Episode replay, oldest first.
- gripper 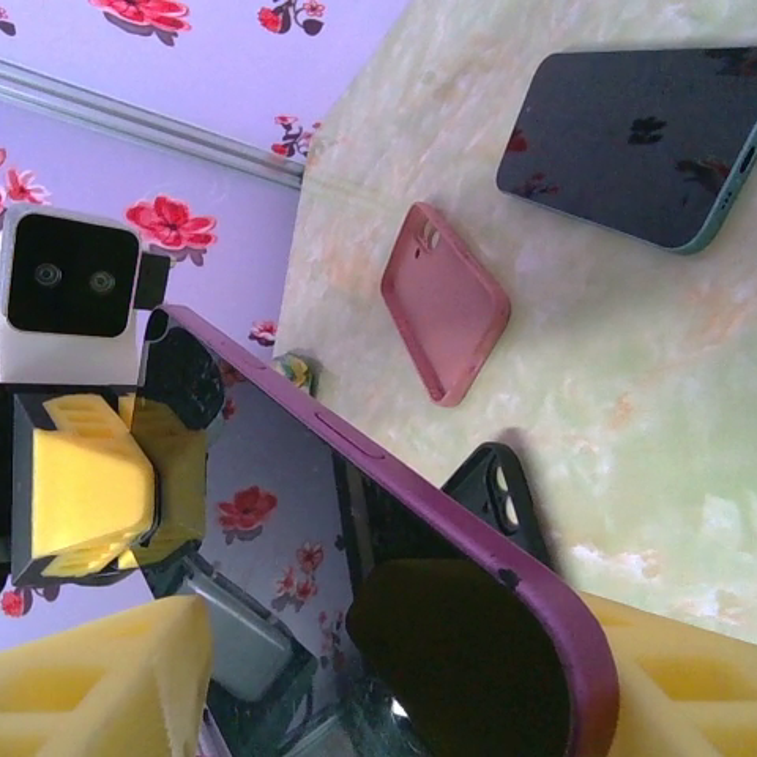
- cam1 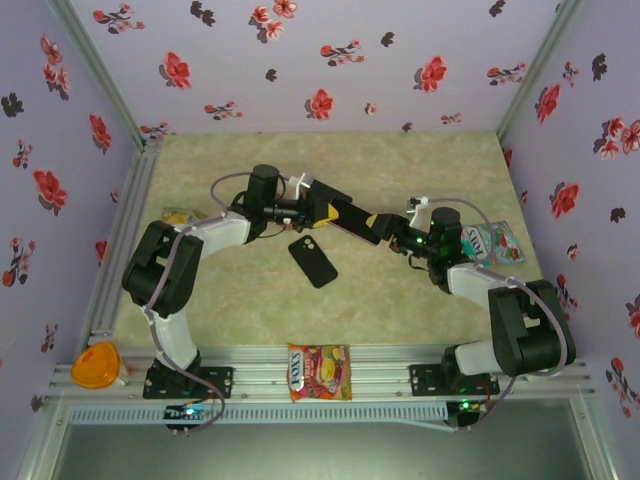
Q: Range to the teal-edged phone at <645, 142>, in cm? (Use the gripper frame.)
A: 24.2
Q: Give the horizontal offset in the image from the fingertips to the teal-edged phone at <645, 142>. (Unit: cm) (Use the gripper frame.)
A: 11.3 to the right
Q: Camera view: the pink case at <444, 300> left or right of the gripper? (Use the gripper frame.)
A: right
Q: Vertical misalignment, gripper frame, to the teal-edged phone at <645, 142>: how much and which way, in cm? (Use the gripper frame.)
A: 5.6 up
